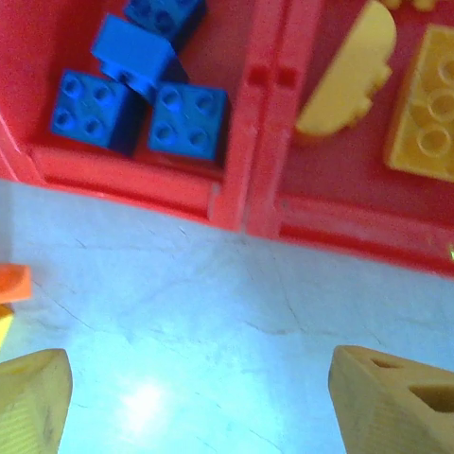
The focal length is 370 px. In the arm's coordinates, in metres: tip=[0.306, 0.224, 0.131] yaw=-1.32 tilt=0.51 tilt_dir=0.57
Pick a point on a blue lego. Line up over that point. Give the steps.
Blue lego: at (190, 113)
Going straight down, the gripper lands at: (235, 295)
Error right in the picture ≈ -0.015 m
Error up in the picture ≈ 0.089 m
Picture right, in the arm's axes = (cos(yaw), sin(yaw)) = (cos(-1.32), sin(-1.32)) = (0.248, -0.969)
Picture up, in the arm's axes = (-sin(yaw), cos(yaw)) = (0.969, 0.248)
Move = error right · picture right + error up · picture up = -0.015 · (0.248, -0.969) + 0.089 · (0.969, 0.248) = (0.083, 0.037) m
New position = tip + move = (0.306, 0.224) + (0.083, 0.037) = (0.389, 0.261) m
Distance to move = √(0.083² + 0.037²) = 0.091 m
Lined up to begin with (within 0.02 m)? 0.091 ≥ 0.02, so no
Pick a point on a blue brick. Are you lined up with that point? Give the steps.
Blue brick: at (137, 57)
Going straight down, the gripper lands at: (235, 295)
Error right in the picture ≈ -0.038 m
Error up in the picture ≈ 0.114 m
Picture right, in the arm's axes = (cos(yaw), sin(yaw)) = (cos(-1.32), sin(-1.32)) = (0.248, -0.969)
Picture up, in the arm's axes = (-sin(yaw), cos(yaw)) = (0.969, 0.248)
Move = error right · picture right + error up · picture up = -0.038 · (0.248, -0.969) + 0.114 · (0.969, 0.248) = (0.101, 0.065) m
New position = tip + move = (0.306, 0.224) + (0.101, 0.065) = (0.407, 0.289) m
Distance to move = √(0.101² + 0.065²) = 0.120 m
Lined up (within 0.02 m)? 0.120 ≥ 0.02, so no
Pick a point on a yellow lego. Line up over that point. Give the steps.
Yellow lego: at (450, 79)
Going straight down, the gripper lands at: (235, 295)
Error right in the picture ≈ 0.099 m
Error up in the picture ≈ 0.101 m
Picture right, in the arm's axes = (cos(yaw), sin(yaw)) = (cos(-1.32), sin(-1.32)) = (0.248, -0.969)
Picture up, in the arm's axes = (-sin(yaw), cos(yaw)) = (0.969, 0.248)
Move = error right · picture right + error up · picture up = 0.099 · (0.248, -0.969) + 0.101 · (0.969, 0.248) = (0.122, -0.071) m
New position = tip + move = (0.306, 0.224) + (0.122, -0.071) = (0.428, 0.153) m
Distance to move = √(0.122² + (-0.071)²) = 0.141 m
Lined up to begin with (within 0.02 m)? 0.141 ≥ 0.02, so no
